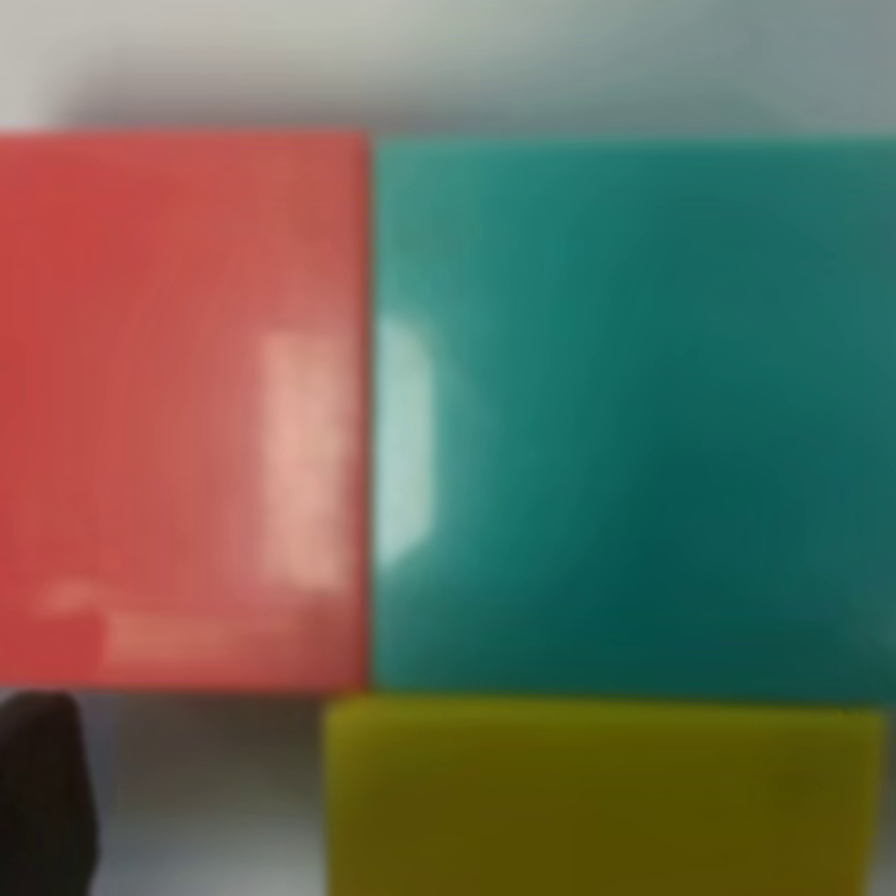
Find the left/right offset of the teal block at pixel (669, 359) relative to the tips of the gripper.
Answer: Something like 1.1 cm right.
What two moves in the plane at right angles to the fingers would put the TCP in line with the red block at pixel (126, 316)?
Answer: Move the gripper 3.0 cm left and 5.0 cm up.
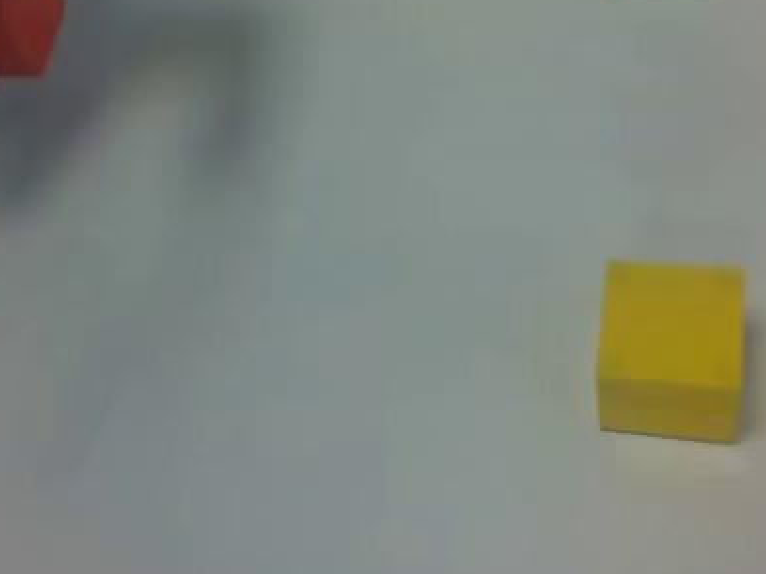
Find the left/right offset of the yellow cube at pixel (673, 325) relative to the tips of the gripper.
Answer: Something like 10.8 cm right.
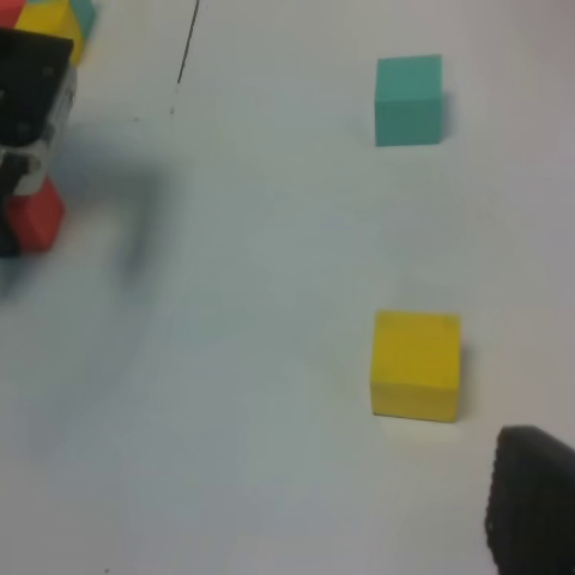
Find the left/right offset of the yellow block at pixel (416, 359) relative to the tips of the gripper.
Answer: Something like 10.7 cm right.
